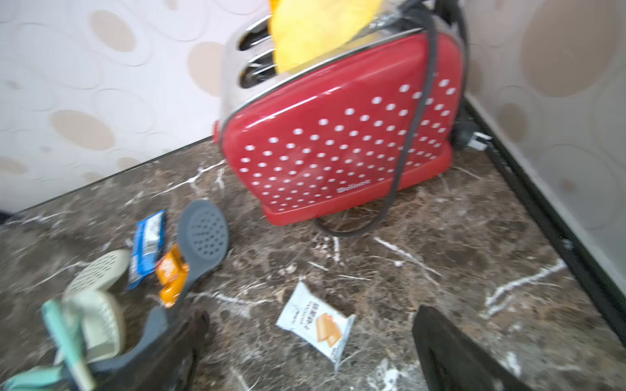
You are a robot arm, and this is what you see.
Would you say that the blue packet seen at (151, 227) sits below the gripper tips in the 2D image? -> no
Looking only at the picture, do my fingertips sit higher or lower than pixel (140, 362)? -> higher
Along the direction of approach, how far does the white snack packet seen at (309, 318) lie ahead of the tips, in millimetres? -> 110 mm
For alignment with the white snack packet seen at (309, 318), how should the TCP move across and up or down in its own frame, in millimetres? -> left by 4 mm; down by 154 mm
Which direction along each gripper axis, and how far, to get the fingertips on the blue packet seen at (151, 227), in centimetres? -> left by 29.7 cm; down by 14.2 cm; forward by 26.8 cm
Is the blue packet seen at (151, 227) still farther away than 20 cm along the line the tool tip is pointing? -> yes
